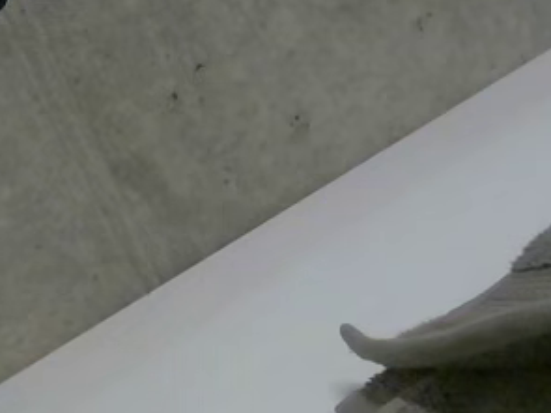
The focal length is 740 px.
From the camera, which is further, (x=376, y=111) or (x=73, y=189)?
(x=376, y=111)

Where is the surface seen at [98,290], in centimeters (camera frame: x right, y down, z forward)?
(-16.2, 7.7, 66.7)

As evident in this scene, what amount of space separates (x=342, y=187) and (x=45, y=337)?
31.9 centimetres

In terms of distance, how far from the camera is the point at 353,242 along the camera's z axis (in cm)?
58.6

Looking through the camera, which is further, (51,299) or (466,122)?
(466,122)

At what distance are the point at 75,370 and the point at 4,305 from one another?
0.334 ft

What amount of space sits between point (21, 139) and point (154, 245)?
0.154 m

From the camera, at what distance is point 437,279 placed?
0.461m

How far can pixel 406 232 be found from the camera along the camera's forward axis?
0.558 metres

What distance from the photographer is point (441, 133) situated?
0.785 metres

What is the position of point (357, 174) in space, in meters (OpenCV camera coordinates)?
(0.086, -0.033, 0.771)

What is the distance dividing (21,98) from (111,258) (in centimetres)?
16.3

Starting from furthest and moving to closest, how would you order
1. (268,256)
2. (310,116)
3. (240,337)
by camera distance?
(310,116) > (268,256) > (240,337)

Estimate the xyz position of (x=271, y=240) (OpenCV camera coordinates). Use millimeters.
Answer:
(-4, 31, 681)

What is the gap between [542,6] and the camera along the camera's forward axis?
943mm

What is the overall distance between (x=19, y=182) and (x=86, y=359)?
0.548ft

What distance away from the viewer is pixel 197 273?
680 mm

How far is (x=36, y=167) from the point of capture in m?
0.642

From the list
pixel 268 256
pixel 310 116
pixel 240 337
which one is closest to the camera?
pixel 240 337

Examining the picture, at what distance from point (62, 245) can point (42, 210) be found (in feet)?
0.120

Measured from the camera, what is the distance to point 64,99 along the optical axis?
2.144ft

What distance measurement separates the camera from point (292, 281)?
0.563 m

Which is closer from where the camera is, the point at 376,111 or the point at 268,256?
the point at 268,256
